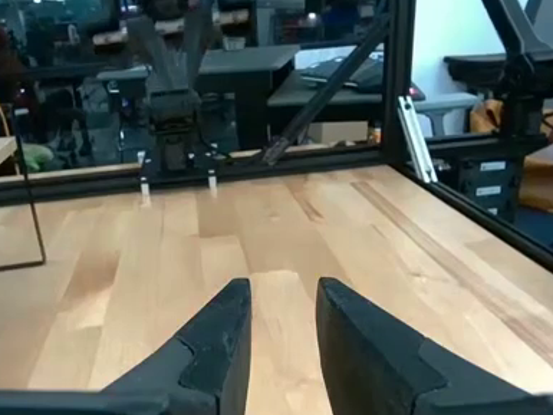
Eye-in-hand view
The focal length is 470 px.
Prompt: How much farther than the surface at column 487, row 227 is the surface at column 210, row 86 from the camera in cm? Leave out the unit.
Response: 48.2

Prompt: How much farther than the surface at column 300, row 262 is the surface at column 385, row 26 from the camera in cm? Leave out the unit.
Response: 22.2

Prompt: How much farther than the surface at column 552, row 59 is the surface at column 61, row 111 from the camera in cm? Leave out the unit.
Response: 233.8

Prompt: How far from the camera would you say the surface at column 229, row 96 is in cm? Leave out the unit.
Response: 107.7

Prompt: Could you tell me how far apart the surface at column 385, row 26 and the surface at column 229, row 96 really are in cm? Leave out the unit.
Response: 45.1

